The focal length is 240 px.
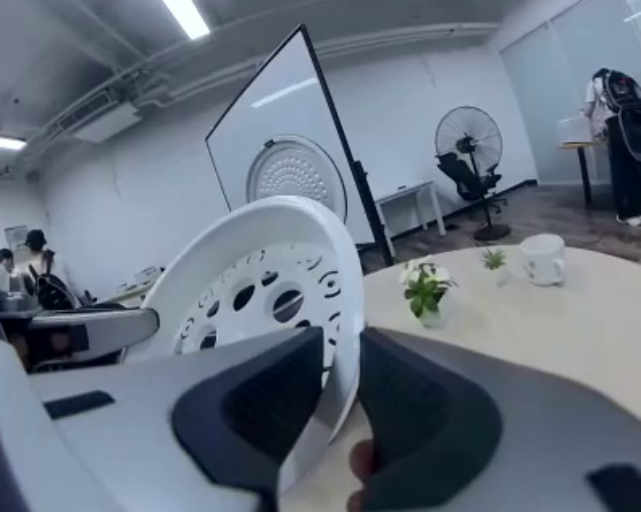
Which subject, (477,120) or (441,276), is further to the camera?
(477,120)

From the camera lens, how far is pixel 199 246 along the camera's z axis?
22.8 cm

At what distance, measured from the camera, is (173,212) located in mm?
3117

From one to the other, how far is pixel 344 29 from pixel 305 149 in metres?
3.471

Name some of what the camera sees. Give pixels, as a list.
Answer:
- tray (262, 288)

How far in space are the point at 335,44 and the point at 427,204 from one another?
2.494 m

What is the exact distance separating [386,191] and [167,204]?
306.5 centimetres

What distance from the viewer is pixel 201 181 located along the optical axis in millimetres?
3035

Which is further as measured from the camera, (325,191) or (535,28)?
(535,28)

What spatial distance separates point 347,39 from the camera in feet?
7.190

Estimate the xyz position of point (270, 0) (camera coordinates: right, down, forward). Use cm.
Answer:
(-75.0, -320.4, 208.0)

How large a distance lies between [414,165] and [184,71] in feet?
11.195

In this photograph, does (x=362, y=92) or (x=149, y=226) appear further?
(x=149, y=226)

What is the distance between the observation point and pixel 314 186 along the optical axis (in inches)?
17.49

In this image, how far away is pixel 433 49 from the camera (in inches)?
104.26

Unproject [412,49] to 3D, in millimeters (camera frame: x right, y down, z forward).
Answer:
(1344, -3052, 2659)

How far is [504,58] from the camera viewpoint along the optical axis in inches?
96.43

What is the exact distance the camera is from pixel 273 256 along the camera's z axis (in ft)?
0.697
